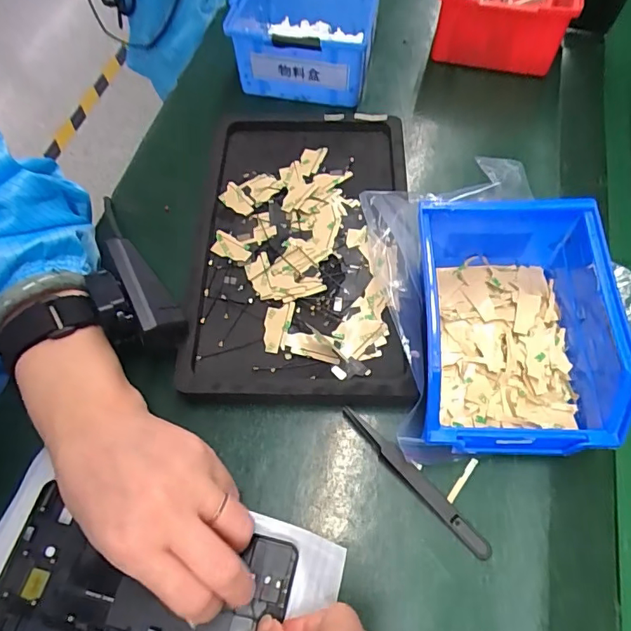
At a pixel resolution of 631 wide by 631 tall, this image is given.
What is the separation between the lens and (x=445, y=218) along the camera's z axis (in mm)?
310

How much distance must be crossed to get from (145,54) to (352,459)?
3.071 feet

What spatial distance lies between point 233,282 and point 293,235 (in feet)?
0.191

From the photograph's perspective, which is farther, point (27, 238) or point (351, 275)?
point (351, 275)

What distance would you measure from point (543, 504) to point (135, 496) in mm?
226

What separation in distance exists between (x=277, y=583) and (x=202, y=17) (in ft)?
2.759

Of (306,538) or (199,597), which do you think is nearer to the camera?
(199,597)

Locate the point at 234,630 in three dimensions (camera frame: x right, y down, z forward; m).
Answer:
(-0.043, 0.168, 0.257)

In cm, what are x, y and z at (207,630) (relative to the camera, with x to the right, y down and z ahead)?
(-5.8, 16.8, 25.7)

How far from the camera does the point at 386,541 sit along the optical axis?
0.278 metres

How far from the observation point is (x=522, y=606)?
0.853 ft

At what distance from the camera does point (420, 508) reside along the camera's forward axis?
285mm

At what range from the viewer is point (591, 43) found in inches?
20.09

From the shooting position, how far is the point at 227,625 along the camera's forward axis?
259 mm

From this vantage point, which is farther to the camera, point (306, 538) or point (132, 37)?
point (132, 37)

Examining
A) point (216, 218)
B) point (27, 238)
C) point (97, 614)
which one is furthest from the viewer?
point (216, 218)

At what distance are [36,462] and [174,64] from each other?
2.700 feet

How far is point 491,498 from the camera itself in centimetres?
28.4

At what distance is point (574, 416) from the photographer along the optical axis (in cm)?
29.3

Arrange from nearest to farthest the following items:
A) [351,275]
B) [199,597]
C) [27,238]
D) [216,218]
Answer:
[199,597] < [27,238] < [351,275] < [216,218]

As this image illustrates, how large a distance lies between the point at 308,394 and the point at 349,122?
27.5 cm

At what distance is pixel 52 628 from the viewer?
258mm

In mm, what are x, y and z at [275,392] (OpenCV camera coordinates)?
(-25, 48, 299)
